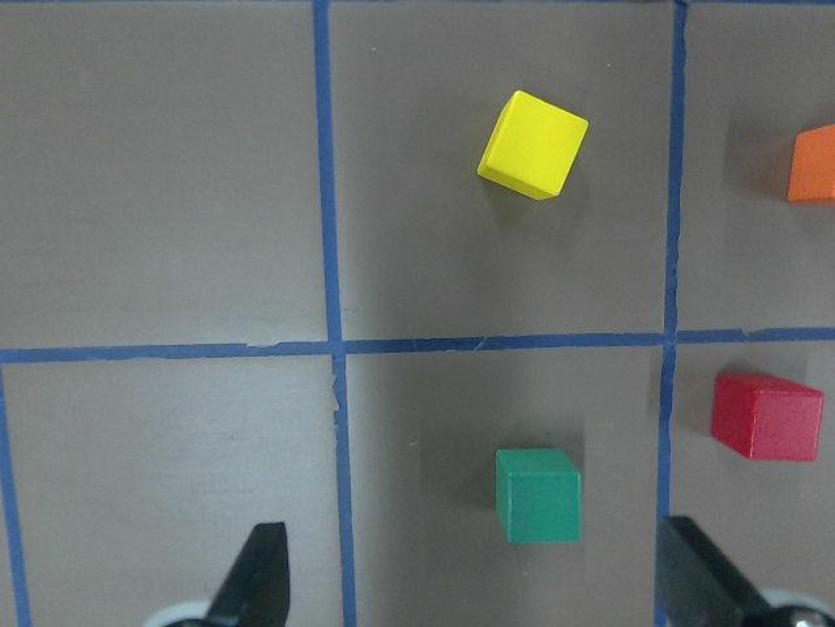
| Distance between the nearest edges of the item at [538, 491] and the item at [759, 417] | 112 millimeters |
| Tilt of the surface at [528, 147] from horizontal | 4° |
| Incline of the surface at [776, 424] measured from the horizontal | 2° |
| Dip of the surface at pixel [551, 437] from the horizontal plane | 0° |
